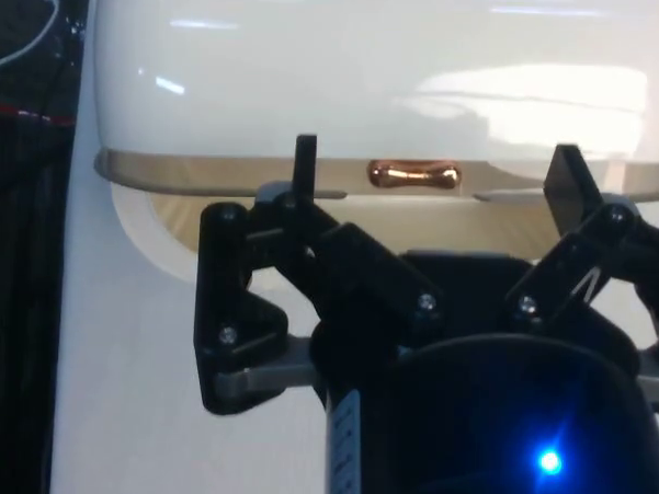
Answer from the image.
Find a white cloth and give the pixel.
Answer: not in the image
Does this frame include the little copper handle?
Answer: yes
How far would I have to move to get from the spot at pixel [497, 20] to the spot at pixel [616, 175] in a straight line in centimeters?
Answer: about 9.7 cm
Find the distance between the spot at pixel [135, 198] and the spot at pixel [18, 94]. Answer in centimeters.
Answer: about 105.4 cm
